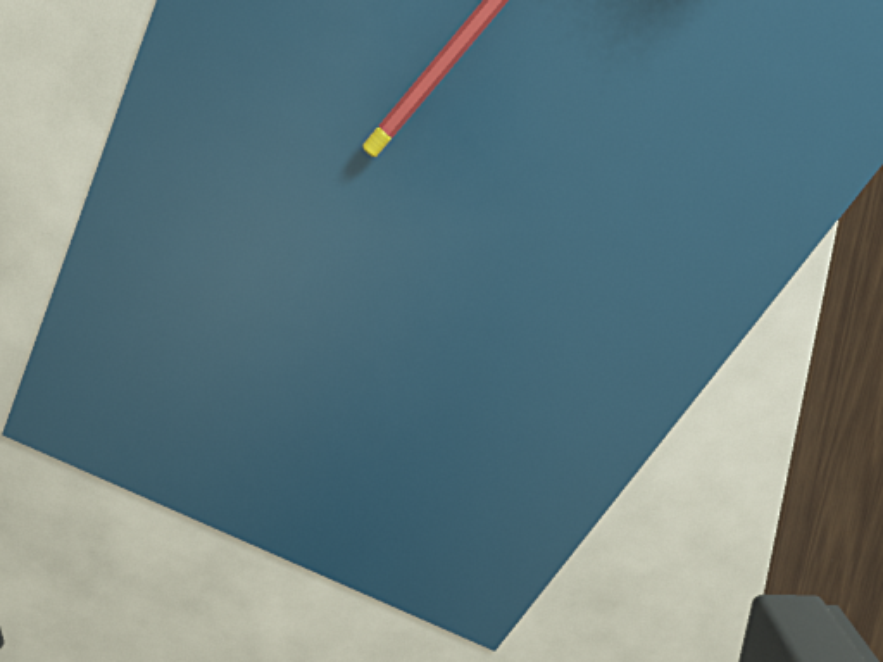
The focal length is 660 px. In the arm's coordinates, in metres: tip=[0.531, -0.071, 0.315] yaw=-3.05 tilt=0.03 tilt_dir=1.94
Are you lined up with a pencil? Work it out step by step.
Pencil: at (433, 74)
Spot straight below the gripper: (428, 224)
Gap right in the image ≈ 0.002 m
Gap up in the image ≈ 0.065 m
Image right, in the arm's axes = (cos(yaw), sin(yaw)) = (cos(-3.05), sin(-3.05)) = (-0.996, -0.091)
Image up, in the arm's axes = (-sin(yaw), cos(yaw)) = (0.091, -0.996)
Move = gap right × image right + gap up × image up = 0.002 × (-0.996, -0.091) + 0.065 × (0.091, -0.996) = (0.004, -0.065) m
Goal = tip + move = (0.531, -0.071) + (0.004, -0.065) = (0.535, -0.136) m
Distance to move = √(0.004² + (-0.065)²) = 0.065 m
Lined up (within 0.02 m)? 0.065 ≥ 0.02, so no
